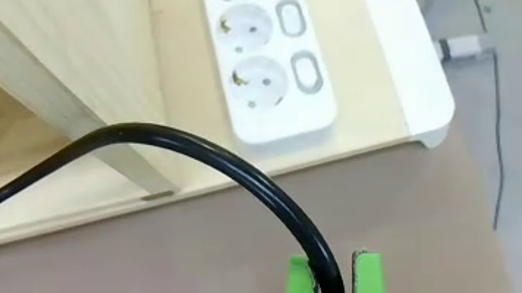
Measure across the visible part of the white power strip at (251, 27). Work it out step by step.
True size ~ 6.8 cm
Opposite edges: (211, 38), (308, 14)
Size in pixels = sqrt((308 - 211)**2 + (38 - 14)**2) = 100 px
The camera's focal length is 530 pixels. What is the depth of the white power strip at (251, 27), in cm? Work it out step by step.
Depth = focal length * true size / size in pixels = 530 * 6.8 / 100 = 36.0 cm
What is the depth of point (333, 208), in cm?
41.3
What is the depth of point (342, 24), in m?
0.398
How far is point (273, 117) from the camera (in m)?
0.335
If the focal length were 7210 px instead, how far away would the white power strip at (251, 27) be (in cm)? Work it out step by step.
Depth = focal length * true size / size in pixels = 7210 * 6.8 / 100 = 490.3 cm
